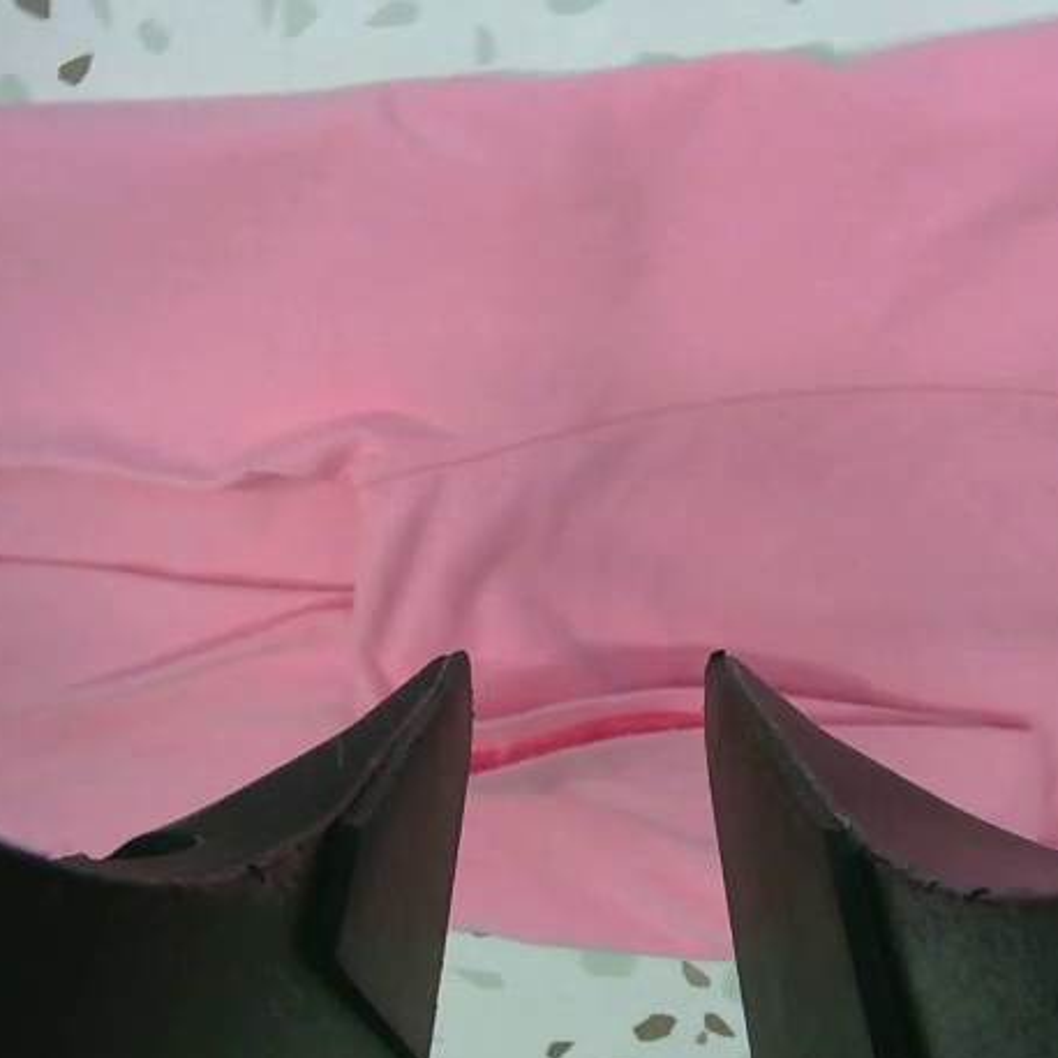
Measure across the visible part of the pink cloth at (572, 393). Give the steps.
Real size ≈ 23.1 cm
Edges: (547, 82), (618, 945)
Apparent size = √((618 − 547)² + (945 − 82)²) = 866 px
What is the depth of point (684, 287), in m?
0.220
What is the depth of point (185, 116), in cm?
23.2
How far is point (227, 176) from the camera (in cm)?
23.3
